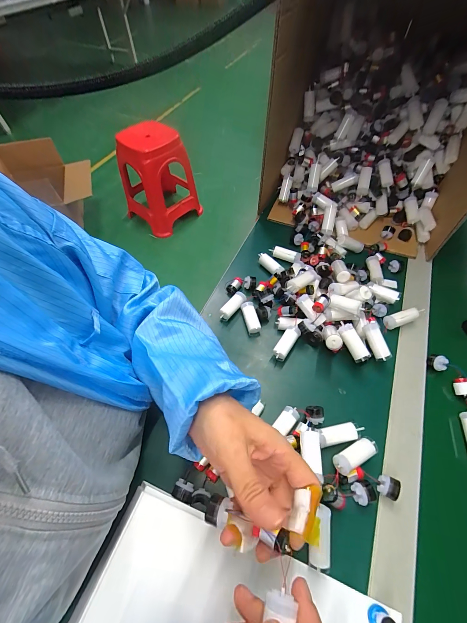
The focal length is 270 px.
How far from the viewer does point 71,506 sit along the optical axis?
0.189 meters

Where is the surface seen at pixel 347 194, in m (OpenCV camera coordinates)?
(0.229, -0.234, 0.544)

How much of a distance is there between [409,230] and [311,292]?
272mm

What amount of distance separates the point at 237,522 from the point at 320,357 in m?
0.245

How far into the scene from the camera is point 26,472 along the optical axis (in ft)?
0.576

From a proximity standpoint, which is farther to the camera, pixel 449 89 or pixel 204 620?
pixel 449 89

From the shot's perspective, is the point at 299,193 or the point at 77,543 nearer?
the point at 77,543

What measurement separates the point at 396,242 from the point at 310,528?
19.61 inches

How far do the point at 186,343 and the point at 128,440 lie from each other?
0.366ft

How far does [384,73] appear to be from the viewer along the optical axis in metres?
0.498

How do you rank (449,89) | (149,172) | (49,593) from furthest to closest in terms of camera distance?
(149,172)
(449,89)
(49,593)

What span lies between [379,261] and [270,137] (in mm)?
303

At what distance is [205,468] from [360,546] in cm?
17.8

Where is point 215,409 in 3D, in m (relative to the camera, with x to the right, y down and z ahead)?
(-0.015, 0.082, 0.225)

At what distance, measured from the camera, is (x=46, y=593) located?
0.177 m

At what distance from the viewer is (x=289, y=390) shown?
0.373 metres

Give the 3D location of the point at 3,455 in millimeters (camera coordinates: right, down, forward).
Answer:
(-137, 86, 162)

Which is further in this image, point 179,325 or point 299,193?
point 299,193

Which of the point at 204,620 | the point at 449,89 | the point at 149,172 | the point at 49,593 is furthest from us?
the point at 149,172

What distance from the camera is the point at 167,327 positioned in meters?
0.298

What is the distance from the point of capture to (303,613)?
0.550ft

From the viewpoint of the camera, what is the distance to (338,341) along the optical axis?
0.346m

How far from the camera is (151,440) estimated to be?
338 millimetres
